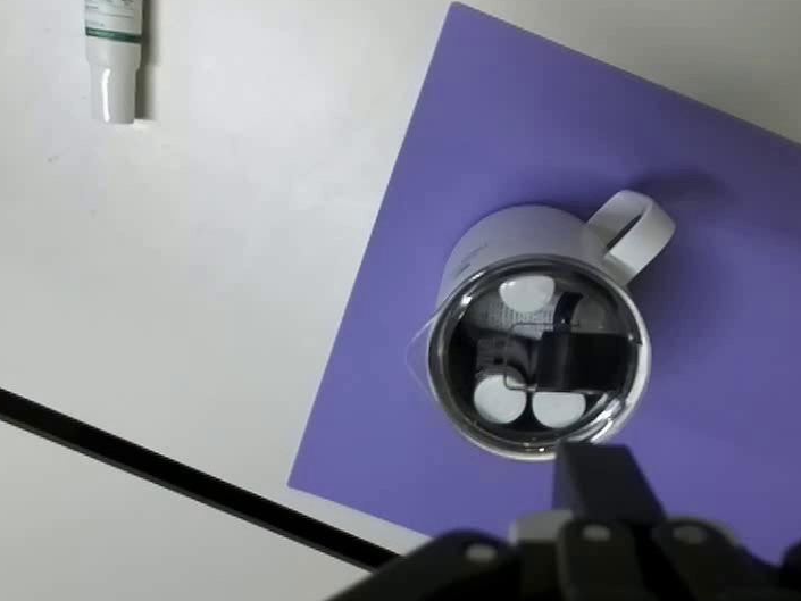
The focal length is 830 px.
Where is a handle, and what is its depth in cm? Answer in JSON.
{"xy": [632, 223], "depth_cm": 33.8}
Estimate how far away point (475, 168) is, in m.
0.388
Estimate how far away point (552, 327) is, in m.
0.325
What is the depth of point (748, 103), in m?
0.369
